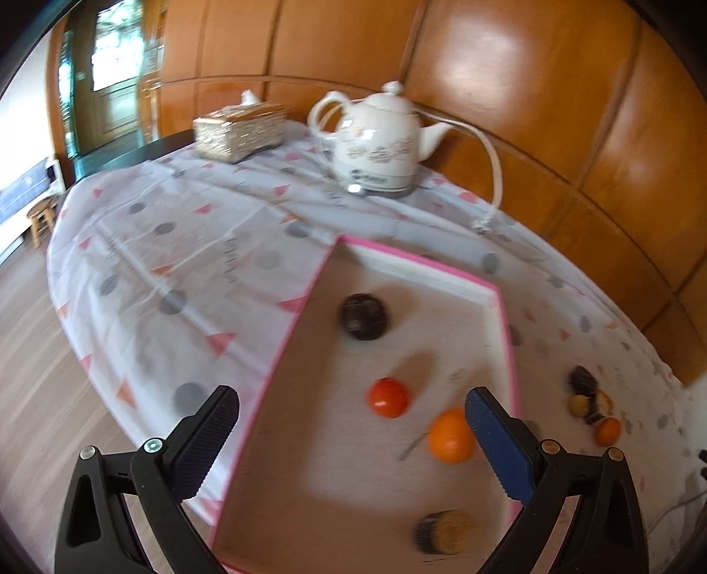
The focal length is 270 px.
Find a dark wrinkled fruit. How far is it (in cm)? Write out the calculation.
Pixel: (364, 319)
Edges: (364, 293), (364, 340)
Span in the image = 340 − 293 = 47 px
True span ≈ 4.0 cm
Distance from the camera = focal length × true span / span in the image = 270 × 4.0 / 47 = 23.0 cm
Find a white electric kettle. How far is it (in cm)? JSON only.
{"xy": [379, 140], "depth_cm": 34.1}
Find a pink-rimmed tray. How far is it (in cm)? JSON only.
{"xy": [332, 485], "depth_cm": 14.7}
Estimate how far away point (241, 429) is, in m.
0.160
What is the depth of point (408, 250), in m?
0.325
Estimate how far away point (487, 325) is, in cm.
26.3
